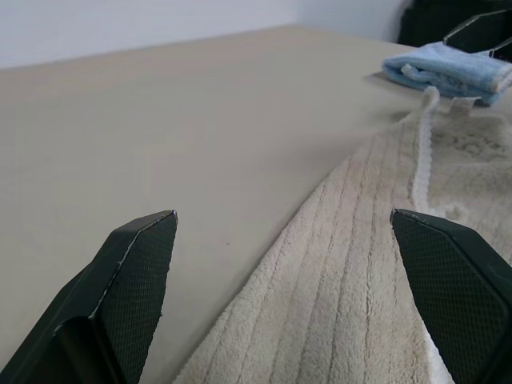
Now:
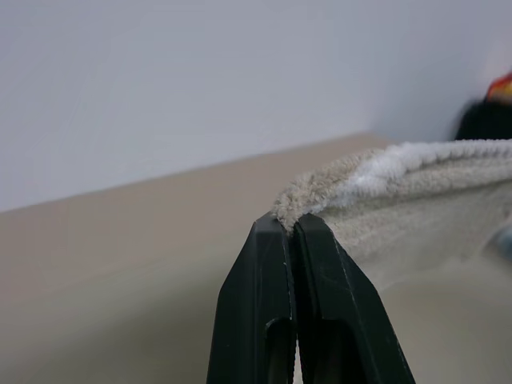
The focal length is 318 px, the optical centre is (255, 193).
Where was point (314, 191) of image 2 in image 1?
moved
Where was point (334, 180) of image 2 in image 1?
moved
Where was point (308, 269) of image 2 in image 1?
on the gripper
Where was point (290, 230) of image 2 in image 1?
on the gripper
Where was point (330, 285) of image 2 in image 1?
on the gripper
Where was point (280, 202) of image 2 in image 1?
moved
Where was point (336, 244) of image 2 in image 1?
on the gripper
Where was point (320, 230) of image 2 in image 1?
on the gripper
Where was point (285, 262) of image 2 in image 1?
on the gripper
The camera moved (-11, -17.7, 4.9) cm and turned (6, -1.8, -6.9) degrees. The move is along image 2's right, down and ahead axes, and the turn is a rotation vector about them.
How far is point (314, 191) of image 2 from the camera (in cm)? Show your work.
Match in image 1: it moved, so can't triangulate
Depth by eye: about 9.2 cm
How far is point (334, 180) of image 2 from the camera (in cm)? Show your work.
Match in image 1: it moved, so can't triangulate
Depth by eye: about 9.5 cm
